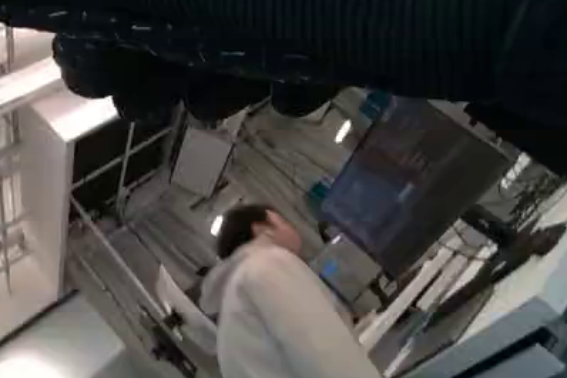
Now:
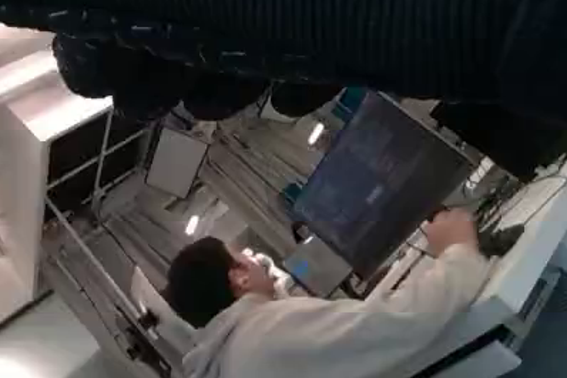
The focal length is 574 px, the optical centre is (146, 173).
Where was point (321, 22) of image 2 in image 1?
on the gripper
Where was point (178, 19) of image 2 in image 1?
on the gripper
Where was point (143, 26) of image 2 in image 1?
on the gripper
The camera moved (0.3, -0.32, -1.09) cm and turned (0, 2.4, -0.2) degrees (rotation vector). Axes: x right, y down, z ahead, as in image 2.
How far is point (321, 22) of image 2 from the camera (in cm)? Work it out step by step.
Match in image 1: it moves with the camera, so can't triangulate
Estimated depth ≈ 6.2 cm
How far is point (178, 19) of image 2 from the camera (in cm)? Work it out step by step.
Match in image 1: it moves with the camera, so can't triangulate
Estimated depth ≈ 7.0 cm
